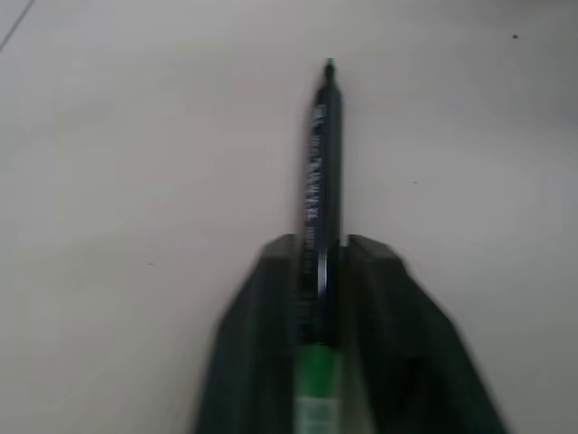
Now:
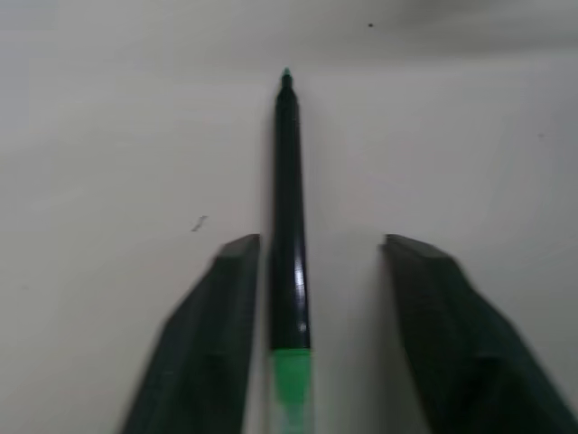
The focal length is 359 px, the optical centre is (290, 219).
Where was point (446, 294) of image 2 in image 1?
on the gripper
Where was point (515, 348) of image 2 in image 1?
on the gripper
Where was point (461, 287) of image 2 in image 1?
on the gripper
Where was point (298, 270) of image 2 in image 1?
moved
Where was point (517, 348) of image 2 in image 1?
on the gripper
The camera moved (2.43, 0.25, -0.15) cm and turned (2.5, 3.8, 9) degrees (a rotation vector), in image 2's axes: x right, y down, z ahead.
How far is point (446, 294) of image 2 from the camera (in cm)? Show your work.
Same point in image 1: it moves with the camera, so can't triangulate
Depth by eye: about 7.1 cm
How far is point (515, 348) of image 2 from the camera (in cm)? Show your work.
Same point in image 1: it moves with the camera, so can't triangulate
Depth by eye: about 6.4 cm
